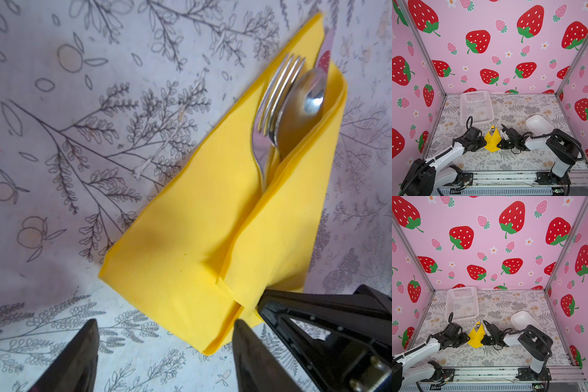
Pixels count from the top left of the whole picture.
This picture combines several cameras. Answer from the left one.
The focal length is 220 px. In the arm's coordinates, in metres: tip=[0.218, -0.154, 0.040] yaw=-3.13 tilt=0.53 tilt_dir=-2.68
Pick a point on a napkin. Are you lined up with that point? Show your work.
Napkin: pixel (201, 237)
Where the gripper would land: (138, 292)
Offset right in the picture ≈ 0.040 m
Offset up in the picture ≈ 0.023 m
Picture right, in the arm's axes = (cos(yaw), sin(yaw)) = (cos(-3.13), sin(-3.13)) = (-1.000, -0.012)
Picture up, in the arm's axes = (-sin(yaw), cos(yaw)) = (0.012, -1.000)
Move = offset right · picture right + offset up · picture up = 0.040 · (-1.000, -0.012) + 0.023 · (0.012, -1.000) = (-0.040, -0.023) m
Target = tip + move = (0.218, -0.154) + (-0.040, -0.023) = (0.178, -0.177) m
Distance to move = √((-0.040)² + (-0.023)²) = 0.046 m
Lined up (within 0.02 m)? 0.046 ≥ 0.02, so no
